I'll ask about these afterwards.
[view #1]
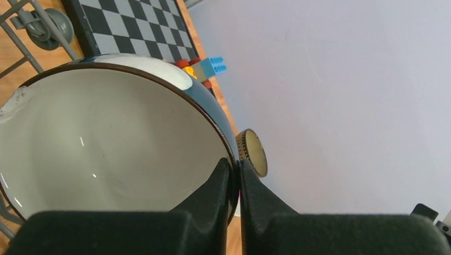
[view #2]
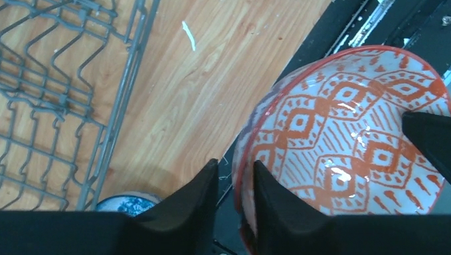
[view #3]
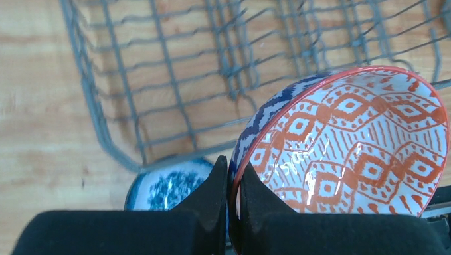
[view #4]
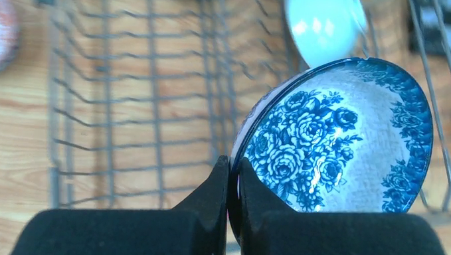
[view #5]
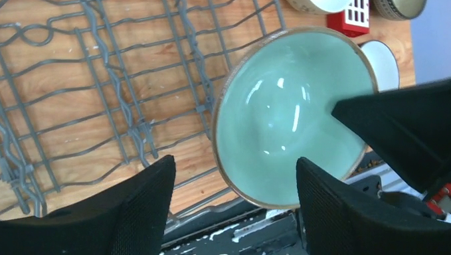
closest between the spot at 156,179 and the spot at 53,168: spot at 156,179
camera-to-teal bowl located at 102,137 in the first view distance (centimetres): 17
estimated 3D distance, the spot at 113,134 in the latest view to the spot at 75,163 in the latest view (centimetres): 5
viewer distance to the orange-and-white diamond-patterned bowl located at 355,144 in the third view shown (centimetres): 17
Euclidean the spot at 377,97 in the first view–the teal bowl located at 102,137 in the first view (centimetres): 68
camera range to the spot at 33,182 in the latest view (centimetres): 29
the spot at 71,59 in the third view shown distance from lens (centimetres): 35
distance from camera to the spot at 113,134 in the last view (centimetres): 32
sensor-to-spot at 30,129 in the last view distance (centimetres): 28
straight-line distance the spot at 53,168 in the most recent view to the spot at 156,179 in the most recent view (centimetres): 23
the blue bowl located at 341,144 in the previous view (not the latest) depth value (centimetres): 18
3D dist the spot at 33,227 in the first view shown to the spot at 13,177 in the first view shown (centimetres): 14
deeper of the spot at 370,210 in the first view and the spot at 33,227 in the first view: spot at 370,210 in the first view
